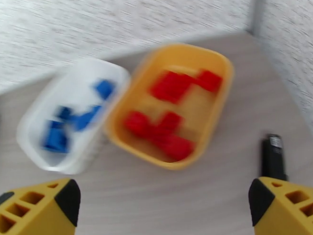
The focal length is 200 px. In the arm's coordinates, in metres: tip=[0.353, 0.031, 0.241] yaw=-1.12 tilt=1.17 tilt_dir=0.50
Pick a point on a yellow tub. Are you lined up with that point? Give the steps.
Yellow tub: at (224, 76)
Going straight down, the gripper lands at: (188, 219)
Gap right in the image: about 0.087 m
Gap up in the image: about 0.257 m
Image right, in the arm's axes = (cos(yaw), sin(yaw)) = (cos(-1.12), sin(-1.12)) = (0.436, -0.900)
Image up, in the arm's axes = (-sin(yaw), cos(yaw)) = (0.900, 0.436)
Move = gap right * image right + gap up * image up = 0.087 * (0.436, -0.900) + 0.257 * (0.900, 0.436) = (0.269, 0.034) m
New position = tip + move = (0.353, 0.031) + (0.269, 0.034) = (0.622, 0.065) m
Length of the move = sqrt(0.269^2 + 0.034^2) = 0.271 m
Lined up (within 0.02 m)? 0.271 >= 0.02, so no
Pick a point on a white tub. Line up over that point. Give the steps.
White tub: at (85, 64)
Going straight down, the gripper lands at: (188, 219)
Gap right in the image: about -0.208 m
Gap up in the image: about 0.305 m
Image right, in the arm's axes = (cos(yaw), sin(yaw)) = (cos(-1.12), sin(-1.12)) = (0.436, -0.900)
Image up, in the arm's axes = (-sin(yaw), cos(yaw)) = (0.900, 0.436)
Move = gap right * image right + gap up * image up = -0.208 * (0.436, -0.900) + 0.305 * (0.900, 0.436) = (0.184, 0.320) m
New position = tip + move = (0.353, 0.031) + (0.184, 0.320) = (0.537, 0.351) m
Length of the move = sqrt(0.184^2 + 0.320^2) = 0.369 m
Lined up before the move (within 0.02 m)? 0.369 >= 0.02, so no
